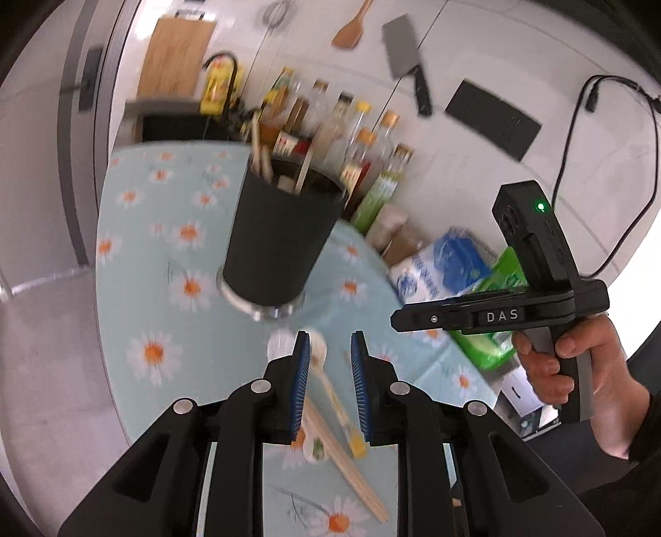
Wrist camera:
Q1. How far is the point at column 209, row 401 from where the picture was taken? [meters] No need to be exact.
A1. Somewhere near 0.20m.

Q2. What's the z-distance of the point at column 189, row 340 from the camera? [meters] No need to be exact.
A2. 0.24m or so.

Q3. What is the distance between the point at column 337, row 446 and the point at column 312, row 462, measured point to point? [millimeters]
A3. About 30mm, straight-line.

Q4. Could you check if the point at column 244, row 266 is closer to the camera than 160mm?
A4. No

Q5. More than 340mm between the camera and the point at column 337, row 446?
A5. No

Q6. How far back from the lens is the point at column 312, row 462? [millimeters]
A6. The camera is 197mm from the point at column 312, row 462.

